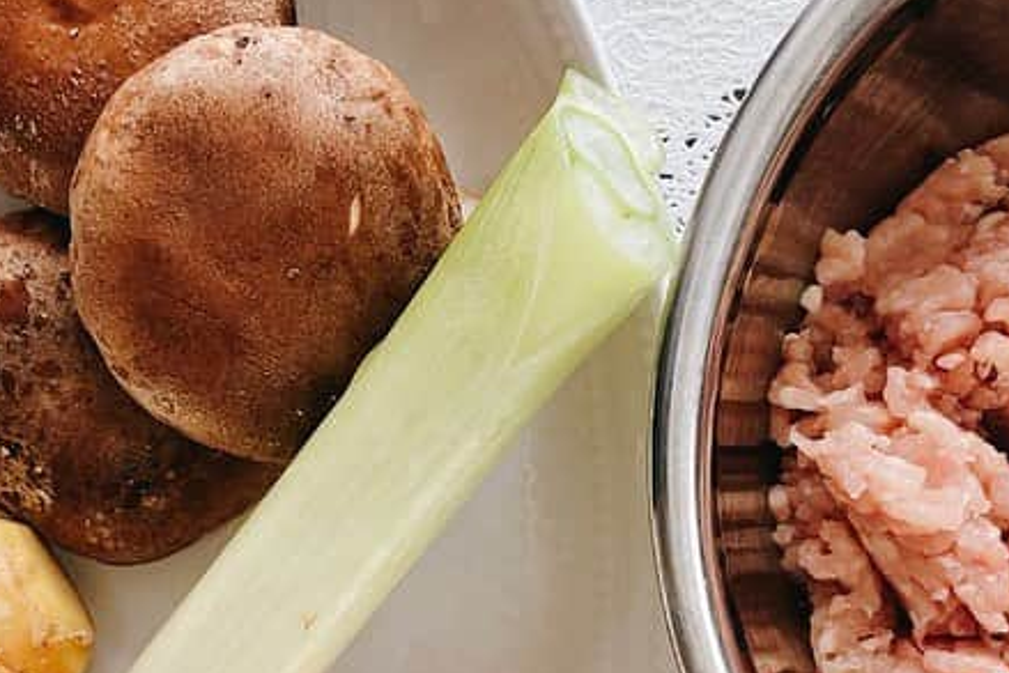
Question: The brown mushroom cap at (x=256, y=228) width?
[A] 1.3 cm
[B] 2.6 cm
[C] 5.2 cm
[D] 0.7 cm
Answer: [C] 5.2 cm

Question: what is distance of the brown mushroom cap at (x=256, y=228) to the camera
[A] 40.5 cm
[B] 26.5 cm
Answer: [A] 40.5 cm

